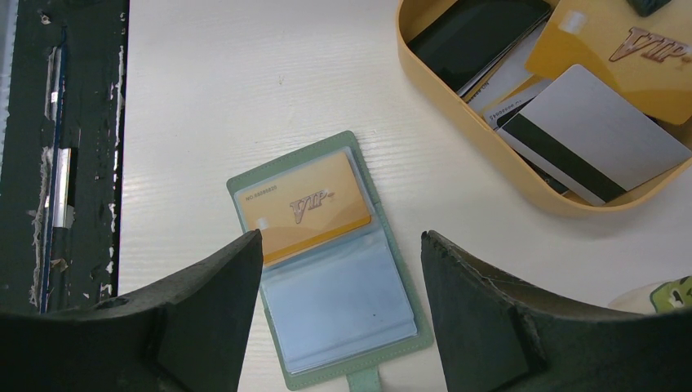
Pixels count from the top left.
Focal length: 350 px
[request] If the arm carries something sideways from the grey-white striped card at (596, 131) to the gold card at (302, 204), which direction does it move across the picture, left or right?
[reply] Left
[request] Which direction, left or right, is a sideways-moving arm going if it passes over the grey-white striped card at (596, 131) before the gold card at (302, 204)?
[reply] Left
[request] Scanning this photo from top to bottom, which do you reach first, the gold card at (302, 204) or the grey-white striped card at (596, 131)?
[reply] The grey-white striped card
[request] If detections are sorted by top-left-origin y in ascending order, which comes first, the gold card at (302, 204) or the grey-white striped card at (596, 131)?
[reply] The grey-white striped card
